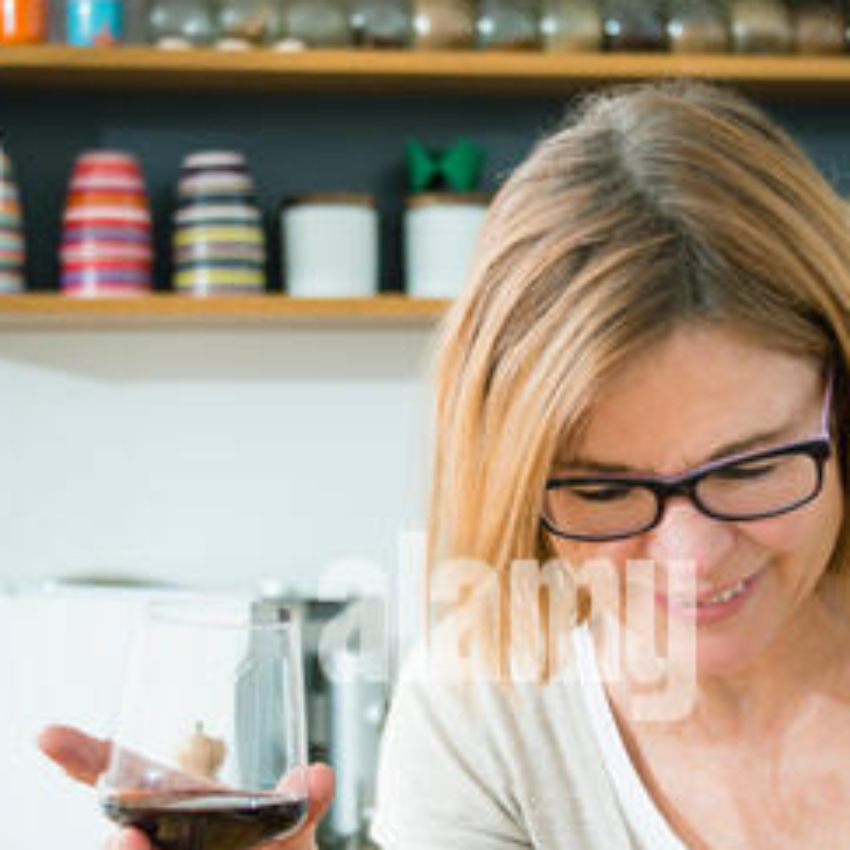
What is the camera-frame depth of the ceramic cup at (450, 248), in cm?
285.0
